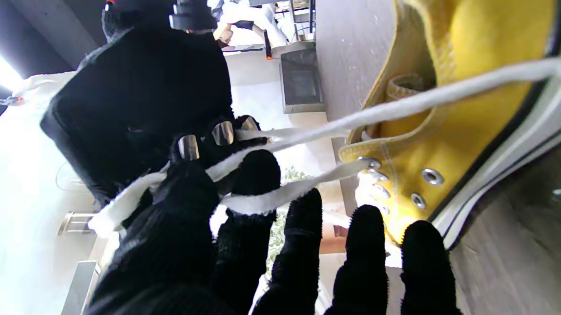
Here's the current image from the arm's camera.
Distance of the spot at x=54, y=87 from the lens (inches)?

About 32.6 in

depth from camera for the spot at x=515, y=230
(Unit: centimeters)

About 11.9 cm

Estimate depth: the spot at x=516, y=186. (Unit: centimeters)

About 11.6 cm

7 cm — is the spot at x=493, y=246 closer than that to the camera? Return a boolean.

False

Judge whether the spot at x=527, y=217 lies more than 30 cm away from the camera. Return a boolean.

False

